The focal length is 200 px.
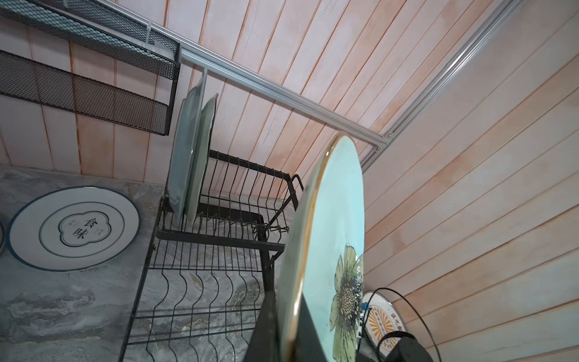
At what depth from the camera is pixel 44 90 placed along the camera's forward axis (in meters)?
0.405

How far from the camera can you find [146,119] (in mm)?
501

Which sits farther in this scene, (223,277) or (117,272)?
(223,277)

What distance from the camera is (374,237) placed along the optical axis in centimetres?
82.7

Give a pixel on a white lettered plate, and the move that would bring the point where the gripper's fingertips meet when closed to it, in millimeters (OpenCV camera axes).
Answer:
(73, 228), offset (-450, 32, 341)

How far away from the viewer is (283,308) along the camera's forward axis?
75 mm

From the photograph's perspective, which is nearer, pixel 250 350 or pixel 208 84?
pixel 250 350

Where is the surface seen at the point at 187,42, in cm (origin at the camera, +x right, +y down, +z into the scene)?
(-19.0, -26.7, 40.2)

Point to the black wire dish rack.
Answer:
(204, 238)

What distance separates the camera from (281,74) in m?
0.540

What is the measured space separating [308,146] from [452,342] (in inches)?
27.94

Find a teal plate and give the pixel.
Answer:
[332,225]

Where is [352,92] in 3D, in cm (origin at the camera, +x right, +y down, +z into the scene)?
(21.8, -27.8, 63.8)

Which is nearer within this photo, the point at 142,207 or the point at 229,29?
the point at 229,29

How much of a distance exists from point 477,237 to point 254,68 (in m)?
0.753

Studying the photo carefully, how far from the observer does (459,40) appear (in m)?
0.624

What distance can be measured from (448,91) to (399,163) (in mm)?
257

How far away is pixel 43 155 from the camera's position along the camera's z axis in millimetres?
480

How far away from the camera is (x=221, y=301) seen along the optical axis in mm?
484

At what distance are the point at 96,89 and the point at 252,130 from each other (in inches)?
14.11
